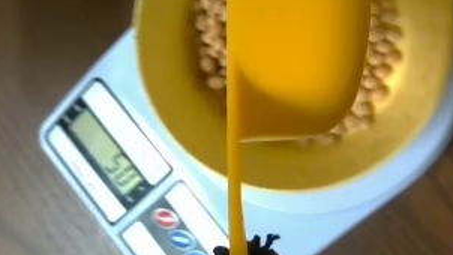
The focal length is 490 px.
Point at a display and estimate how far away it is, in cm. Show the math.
Location: (107, 153)
Edges: (76, 117), (133, 188)
Size in the image = sqrt((133 - 76)^2 + (188 - 117)^2) = 91 px
Real size ≈ 5.2 cm
Distance = focal length * real size / size in the image = 490 * 5.2 / 91 = 28.0 cm
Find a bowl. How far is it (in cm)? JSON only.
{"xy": [284, 165], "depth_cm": 19.9}
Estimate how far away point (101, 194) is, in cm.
27.9
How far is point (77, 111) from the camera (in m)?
0.28
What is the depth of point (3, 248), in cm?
31.8
